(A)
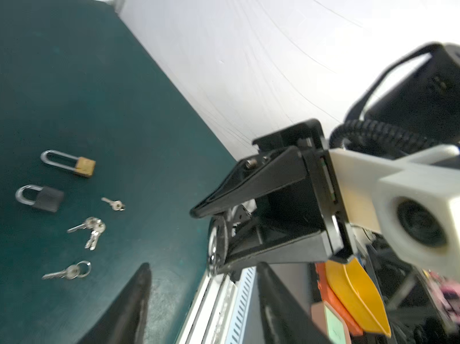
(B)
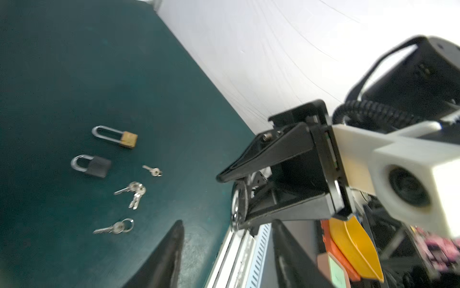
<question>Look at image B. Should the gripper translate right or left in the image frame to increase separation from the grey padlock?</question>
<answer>right</answer>
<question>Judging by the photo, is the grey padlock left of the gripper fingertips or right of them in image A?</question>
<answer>left</answer>
